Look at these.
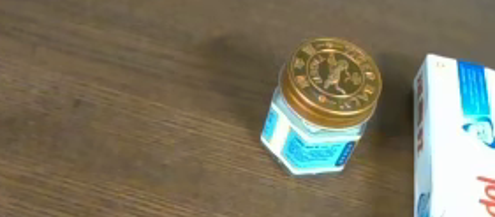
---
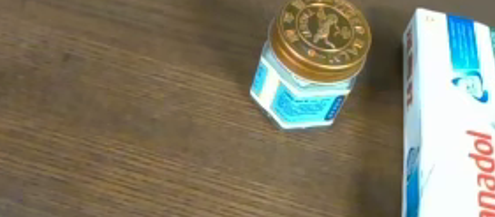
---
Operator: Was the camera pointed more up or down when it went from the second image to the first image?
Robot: Up.
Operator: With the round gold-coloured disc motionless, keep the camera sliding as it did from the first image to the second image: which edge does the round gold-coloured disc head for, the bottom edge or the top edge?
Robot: The top edge.
